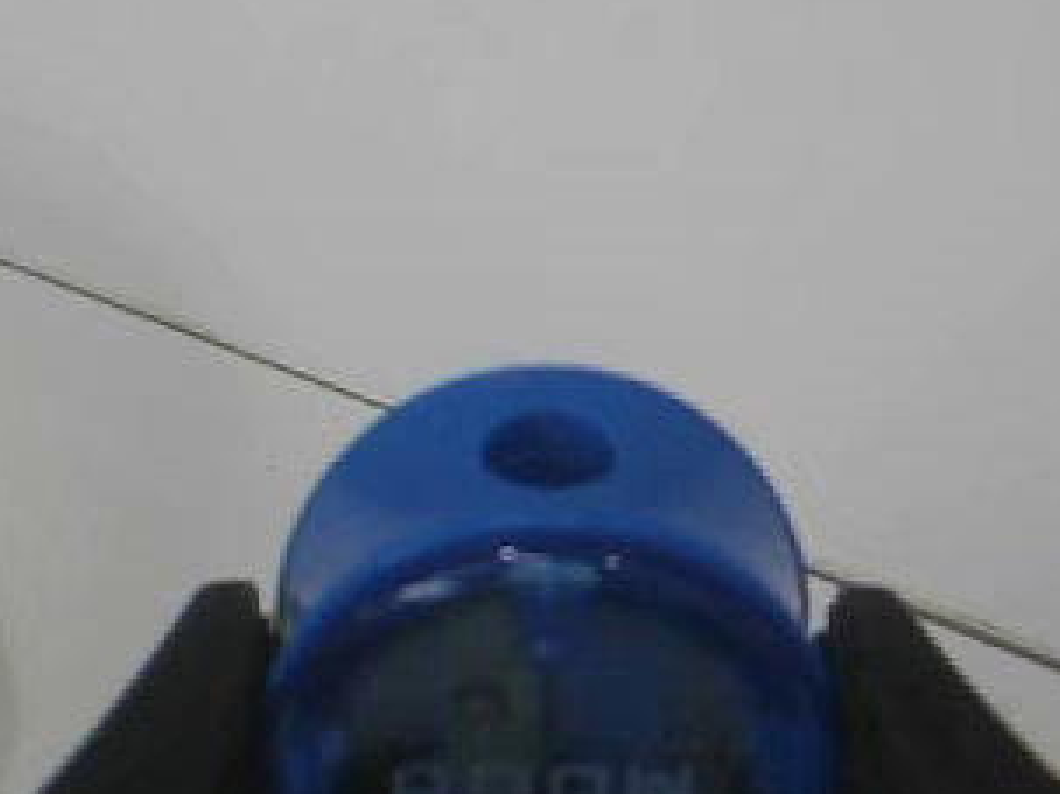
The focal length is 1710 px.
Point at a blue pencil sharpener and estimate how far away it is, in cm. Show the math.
Pixel: (557, 697)
Edges: (274, 673), (823, 673)
Apparent size = 823 − 274 = 549 px
Real size ≈ 3.3 cm
Depth = focal length × real size ÷ apparent size = 1710 × 3.3 ÷ 549 = 10.3 cm
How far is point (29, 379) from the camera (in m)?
0.337
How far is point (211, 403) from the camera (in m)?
0.330
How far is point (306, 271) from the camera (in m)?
0.350
